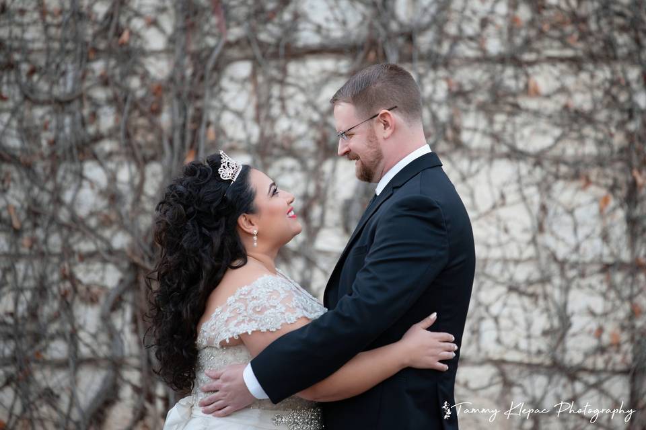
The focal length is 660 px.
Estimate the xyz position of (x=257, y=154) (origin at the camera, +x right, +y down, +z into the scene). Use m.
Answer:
(-0.45, -0.42, 4.55)

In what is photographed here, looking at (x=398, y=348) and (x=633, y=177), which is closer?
(x=398, y=348)

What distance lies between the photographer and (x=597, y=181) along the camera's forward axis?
14.4ft

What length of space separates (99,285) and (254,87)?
173 cm

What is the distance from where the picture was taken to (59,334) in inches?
179

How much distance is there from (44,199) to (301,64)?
6.60ft

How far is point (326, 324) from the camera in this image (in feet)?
6.84

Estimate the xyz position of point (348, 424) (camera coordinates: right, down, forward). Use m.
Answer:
(0.09, 0.73, 2.30)

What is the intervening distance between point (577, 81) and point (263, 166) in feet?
7.16

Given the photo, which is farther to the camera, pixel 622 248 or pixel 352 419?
pixel 622 248

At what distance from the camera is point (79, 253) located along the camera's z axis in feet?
14.9

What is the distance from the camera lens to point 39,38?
469 cm

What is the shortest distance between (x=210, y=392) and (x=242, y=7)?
2987 mm

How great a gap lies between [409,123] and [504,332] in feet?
7.66

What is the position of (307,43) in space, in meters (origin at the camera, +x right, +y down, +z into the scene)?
(-0.10, -1.18, 4.57)

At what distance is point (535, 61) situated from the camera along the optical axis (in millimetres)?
4461

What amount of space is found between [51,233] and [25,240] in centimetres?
19

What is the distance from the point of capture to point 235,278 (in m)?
2.45

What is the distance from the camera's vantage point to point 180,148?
456cm

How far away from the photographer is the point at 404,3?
4.52 m
